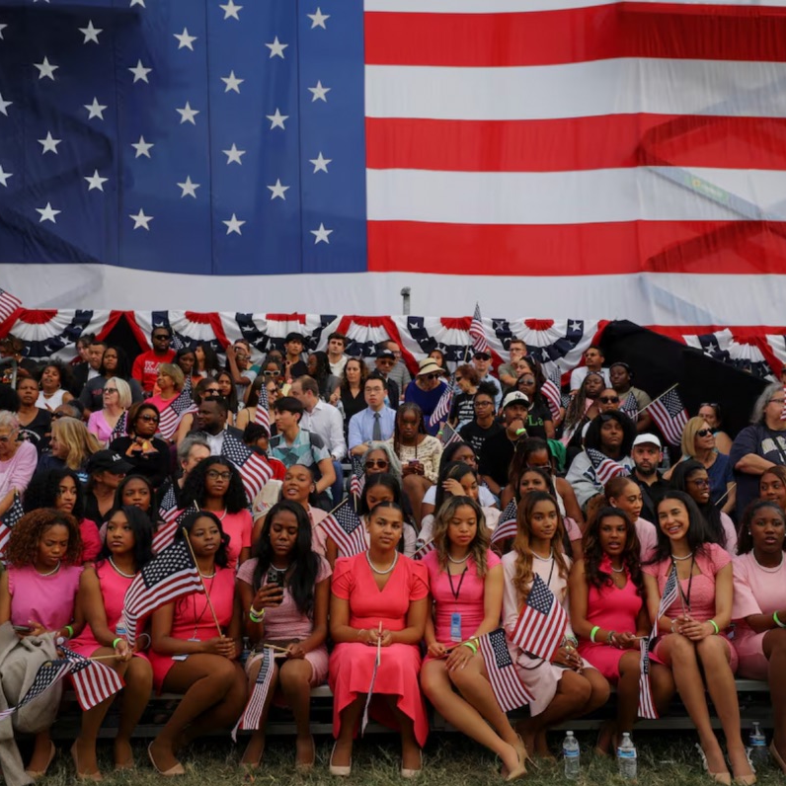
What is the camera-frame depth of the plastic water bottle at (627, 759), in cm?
577.3
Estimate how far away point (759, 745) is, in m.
5.996
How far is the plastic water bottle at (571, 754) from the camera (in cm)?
578.5
